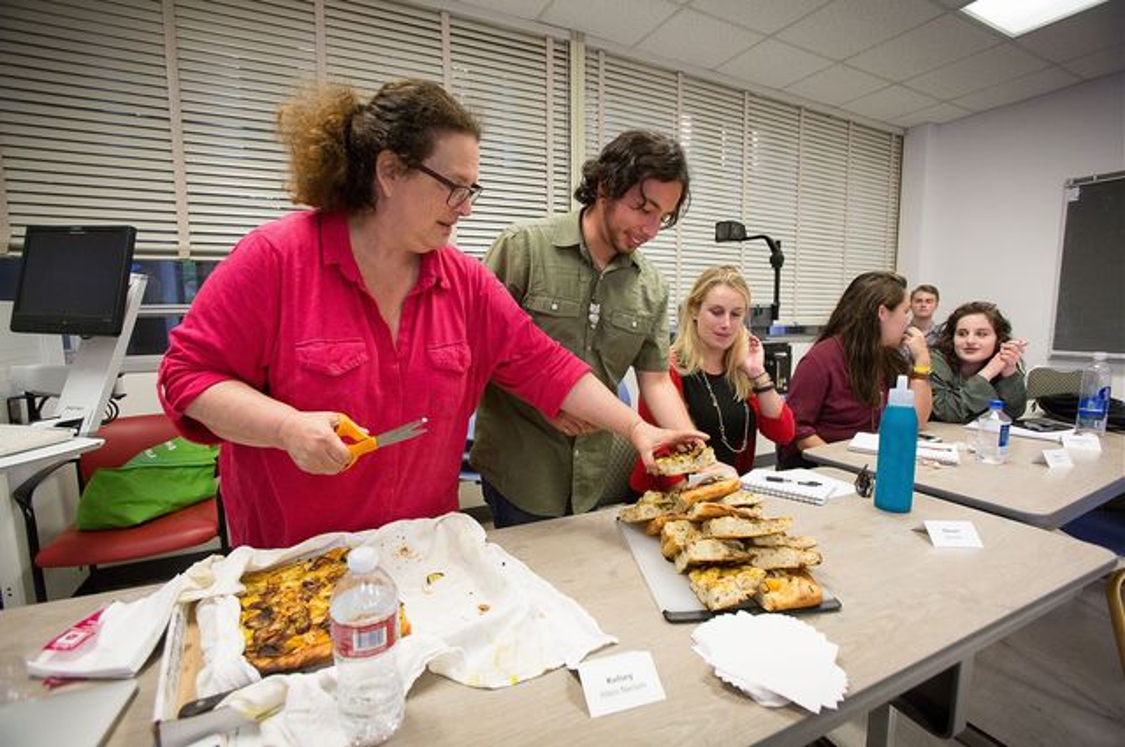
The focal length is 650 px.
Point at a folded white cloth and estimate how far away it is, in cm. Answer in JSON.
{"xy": [438, 601], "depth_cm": 82.3}
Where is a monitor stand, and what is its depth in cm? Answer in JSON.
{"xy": [97, 371], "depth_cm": 172.7}
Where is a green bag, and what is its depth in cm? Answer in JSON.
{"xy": [148, 485], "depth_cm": 180.3}
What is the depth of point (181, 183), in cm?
234.5
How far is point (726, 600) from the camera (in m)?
0.846
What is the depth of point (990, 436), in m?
1.688
